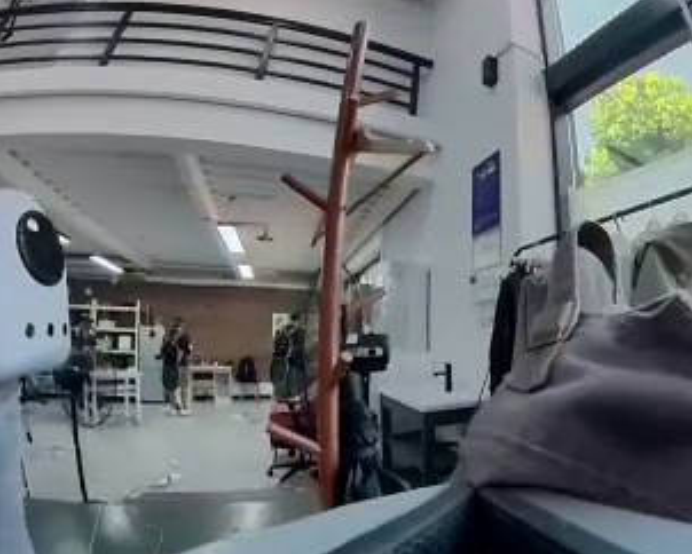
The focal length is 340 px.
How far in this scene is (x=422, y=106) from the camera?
2983mm

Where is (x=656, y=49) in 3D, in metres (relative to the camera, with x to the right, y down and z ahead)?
(1.327, -1.173, 1.057)

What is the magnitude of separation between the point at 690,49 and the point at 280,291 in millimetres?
6083

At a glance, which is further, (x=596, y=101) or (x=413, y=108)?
(x=413, y=108)

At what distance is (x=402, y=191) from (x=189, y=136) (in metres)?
1.760

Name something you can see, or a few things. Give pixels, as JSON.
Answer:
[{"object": "black mezzanine railing", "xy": [108, 33]}]

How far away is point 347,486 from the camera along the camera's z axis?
1.676ft

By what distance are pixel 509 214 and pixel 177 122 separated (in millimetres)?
2193

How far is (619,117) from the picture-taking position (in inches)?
51.65

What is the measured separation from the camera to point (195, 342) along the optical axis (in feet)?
19.492

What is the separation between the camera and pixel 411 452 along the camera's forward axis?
194.3cm

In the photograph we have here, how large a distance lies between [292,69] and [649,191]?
106.85 inches

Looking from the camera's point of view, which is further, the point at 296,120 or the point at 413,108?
the point at 413,108

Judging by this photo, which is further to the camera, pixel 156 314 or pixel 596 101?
pixel 156 314

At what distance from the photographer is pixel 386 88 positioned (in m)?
2.912

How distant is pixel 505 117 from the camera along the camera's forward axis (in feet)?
5.661

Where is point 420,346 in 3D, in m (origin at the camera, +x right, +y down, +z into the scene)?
(0.529, 0.513, 2.478)

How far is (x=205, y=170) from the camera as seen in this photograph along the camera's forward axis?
3328 millimetres
